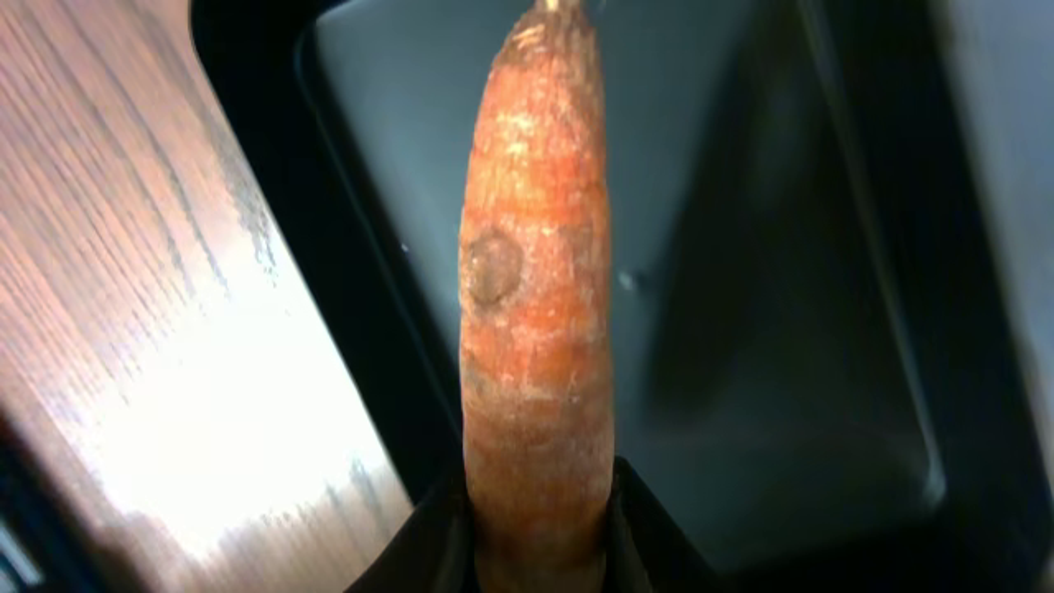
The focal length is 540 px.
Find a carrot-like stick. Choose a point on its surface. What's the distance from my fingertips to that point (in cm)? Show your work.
Where the fingertips would meet: pixel (525, 487), depth ≈ 9.5 cm
Carrot-like stick: pixel (536, 236), depth ≈ 7.0 cm
Ahead = object depth - fingertip depth = 7.0 - 9.5 = -2.5 cm
Right of the fingertips ≈ 0.2 cm
Down from the fingertips ≈ -4.2 cm
Distance = √(ahead² + right² + down²) = √((-2.5)² + 0.2² + (-4.2)²) = 4.9 cm
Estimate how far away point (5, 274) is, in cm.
21.1
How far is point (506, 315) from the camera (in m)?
0.071
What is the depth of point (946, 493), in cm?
20.1
